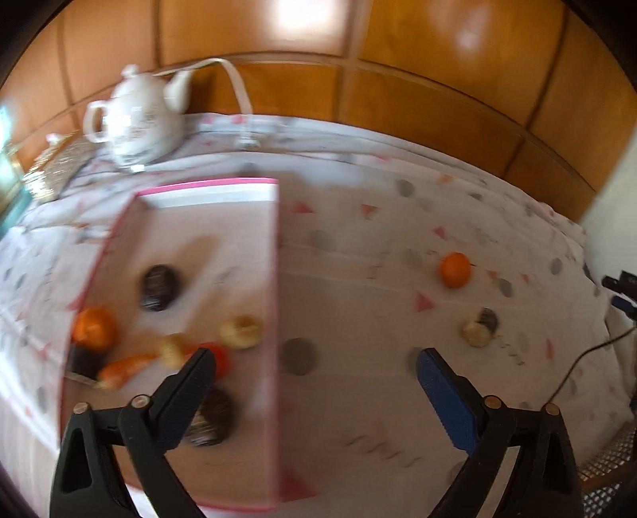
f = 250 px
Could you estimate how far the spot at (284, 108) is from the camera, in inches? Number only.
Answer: 14.8
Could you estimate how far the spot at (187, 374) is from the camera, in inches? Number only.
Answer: 3.2
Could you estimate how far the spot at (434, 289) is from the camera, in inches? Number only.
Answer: 9.4
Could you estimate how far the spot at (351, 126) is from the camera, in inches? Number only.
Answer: 15.5
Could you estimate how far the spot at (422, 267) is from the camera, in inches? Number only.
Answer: 10.0
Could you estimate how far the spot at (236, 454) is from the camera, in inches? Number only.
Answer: 5.1
